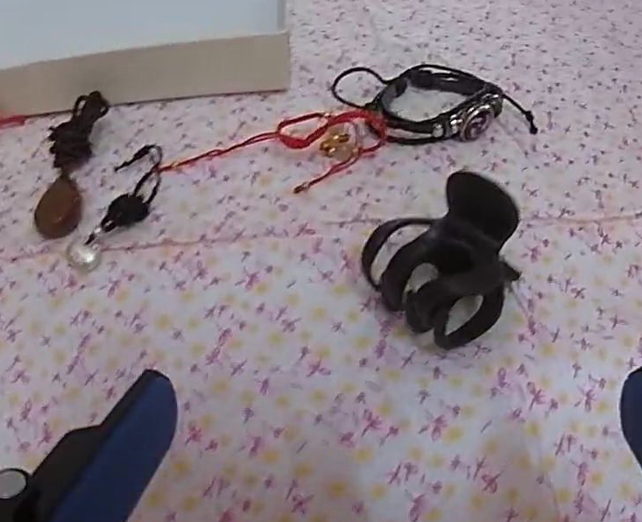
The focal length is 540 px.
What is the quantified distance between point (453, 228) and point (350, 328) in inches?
1.94

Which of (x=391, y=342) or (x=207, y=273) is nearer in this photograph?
(x=391, y=342)

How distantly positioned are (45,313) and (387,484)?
0.140 meters

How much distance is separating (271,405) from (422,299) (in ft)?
0.191

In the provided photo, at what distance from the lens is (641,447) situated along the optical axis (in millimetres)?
90

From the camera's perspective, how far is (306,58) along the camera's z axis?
0.306 meters

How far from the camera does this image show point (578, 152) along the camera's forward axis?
246mm

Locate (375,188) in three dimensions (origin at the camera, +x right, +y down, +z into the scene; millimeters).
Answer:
(23, -31, 231)

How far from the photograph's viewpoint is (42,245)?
0.698 feet

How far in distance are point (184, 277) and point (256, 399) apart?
5.9cm

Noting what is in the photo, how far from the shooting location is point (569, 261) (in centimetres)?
20.1

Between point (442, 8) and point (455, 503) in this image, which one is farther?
point (442, 8)

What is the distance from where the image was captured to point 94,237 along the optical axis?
0.210m

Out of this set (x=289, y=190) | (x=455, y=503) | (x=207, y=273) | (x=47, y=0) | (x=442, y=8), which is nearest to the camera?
(x=455, y=503)

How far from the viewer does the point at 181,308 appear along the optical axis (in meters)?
0.193

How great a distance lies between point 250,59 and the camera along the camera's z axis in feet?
0.864

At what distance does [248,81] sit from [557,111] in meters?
0.170

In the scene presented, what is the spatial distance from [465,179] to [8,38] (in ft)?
1.242

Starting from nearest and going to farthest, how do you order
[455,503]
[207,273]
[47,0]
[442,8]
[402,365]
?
[455,503] < [402,365] < [207,273] < [442,8] < [47,0]

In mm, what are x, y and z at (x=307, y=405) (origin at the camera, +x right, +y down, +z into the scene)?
(-5, 46, 167)

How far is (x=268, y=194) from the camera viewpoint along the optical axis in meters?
0.230

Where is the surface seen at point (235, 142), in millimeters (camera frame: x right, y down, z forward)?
(-42, -56, 255)

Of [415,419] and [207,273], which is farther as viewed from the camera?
[207,273]
